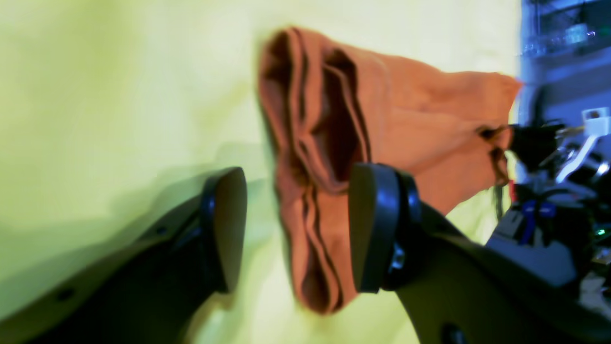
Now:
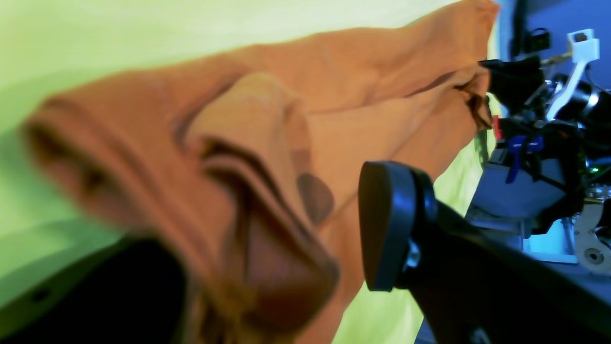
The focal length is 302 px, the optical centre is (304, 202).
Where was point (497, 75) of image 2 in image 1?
[516, 136]
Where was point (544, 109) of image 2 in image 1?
[556, 171]
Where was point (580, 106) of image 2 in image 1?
[590, 173]
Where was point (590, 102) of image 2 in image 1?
[600, 170]
